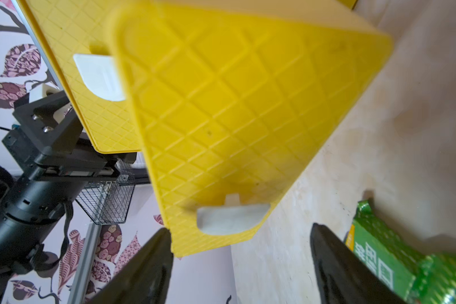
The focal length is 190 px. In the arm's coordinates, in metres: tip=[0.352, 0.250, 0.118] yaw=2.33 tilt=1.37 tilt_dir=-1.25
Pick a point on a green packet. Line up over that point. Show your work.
Green packet: at (437, 279)
Where the gripper would land: (408, 216)
Gap right in the image: about 0.022 m
Gap up in the image: about -0.018 m
Image right, in the arm's axes = (cos(yaw), sin(yaw)) = (cos(2.33), sin(2.33)) = (-0.688, 0.725)
Image up, in the arm's axes = (-sin(yaw), cos(yaw)) = (-0.725, -0.688)
Move = gap right * image right + gap up * image up = 0.022 * (-0.688, 0.725) + (-0.018) * (-0.725, -0.688) = (-0.002, 0.028) m
New position = tip + move = (0.352, 0.250) + (-0.002, 0.028) = (0.350, 0.278) m
Length of the move = sqrt((-0.002)^2 + 0.028^2) = 0.028 m
Lined up to begin with (within 0.02 m)? 0.028 >= 0.02, so no
